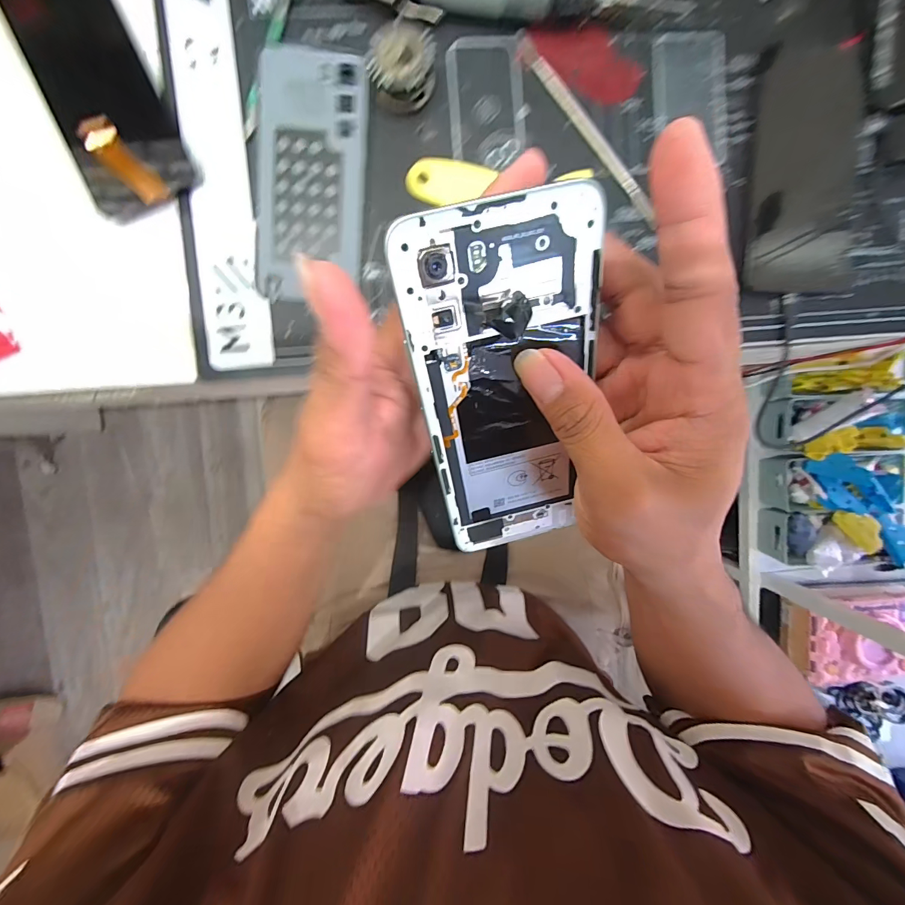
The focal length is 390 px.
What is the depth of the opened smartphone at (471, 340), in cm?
17.1
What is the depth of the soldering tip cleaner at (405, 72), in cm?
25.2
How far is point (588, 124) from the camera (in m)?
0.267
